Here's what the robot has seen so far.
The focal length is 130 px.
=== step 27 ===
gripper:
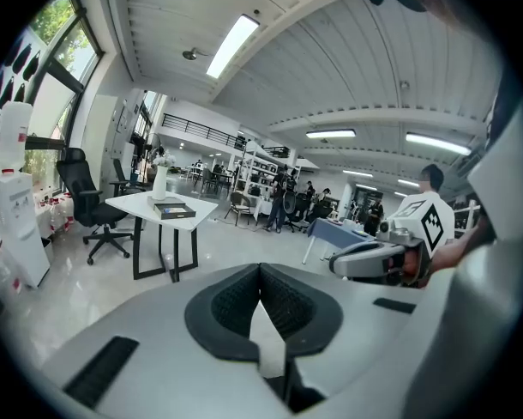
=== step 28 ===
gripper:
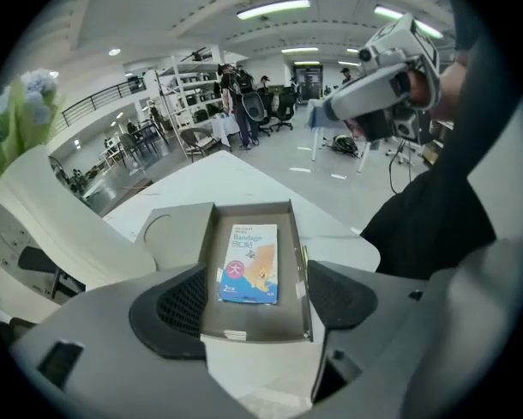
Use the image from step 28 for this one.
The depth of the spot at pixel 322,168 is 6 ft.
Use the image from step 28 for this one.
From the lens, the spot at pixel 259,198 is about 1 ft away.
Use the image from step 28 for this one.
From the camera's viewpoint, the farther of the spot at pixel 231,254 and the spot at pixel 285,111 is the spot at pixel 285,111.
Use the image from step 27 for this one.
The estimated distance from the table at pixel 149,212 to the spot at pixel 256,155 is 11 ft.
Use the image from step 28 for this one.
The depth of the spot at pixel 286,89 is 7 ft.
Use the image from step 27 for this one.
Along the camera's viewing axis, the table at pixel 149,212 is 2 ft out.
